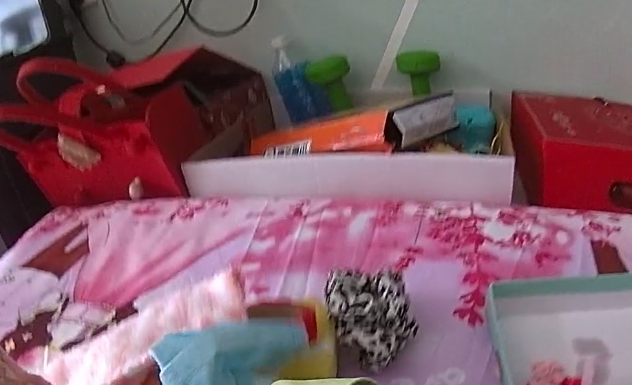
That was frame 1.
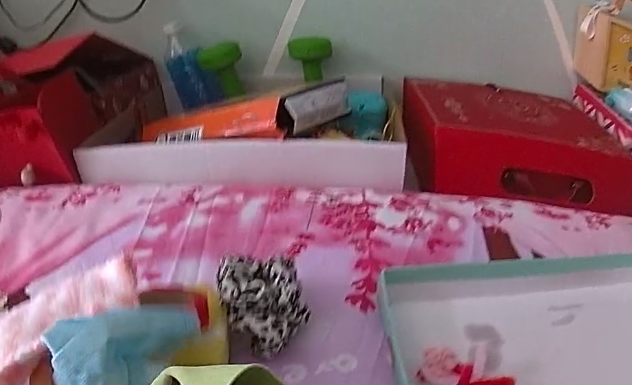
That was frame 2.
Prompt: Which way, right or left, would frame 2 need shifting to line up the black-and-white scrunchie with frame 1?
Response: right

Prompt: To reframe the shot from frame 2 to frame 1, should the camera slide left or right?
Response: left

